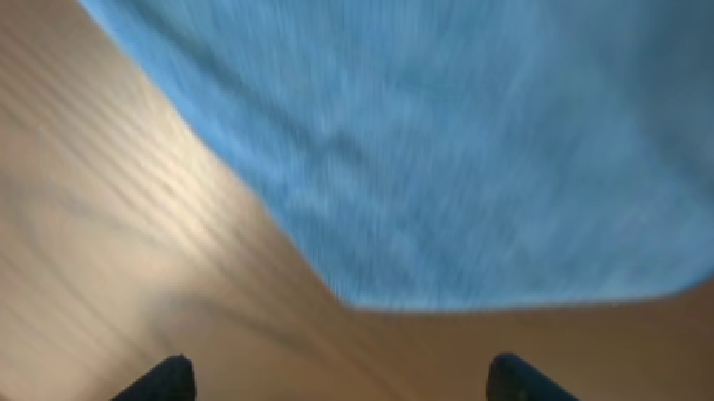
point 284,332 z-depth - 0.26 meters
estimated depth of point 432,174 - 0.22 meters
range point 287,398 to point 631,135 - 0.22 meters
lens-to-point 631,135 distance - 0.20 meters
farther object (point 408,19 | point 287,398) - Point 287,398
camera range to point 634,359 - 0.24 meters
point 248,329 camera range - 0.26 meters
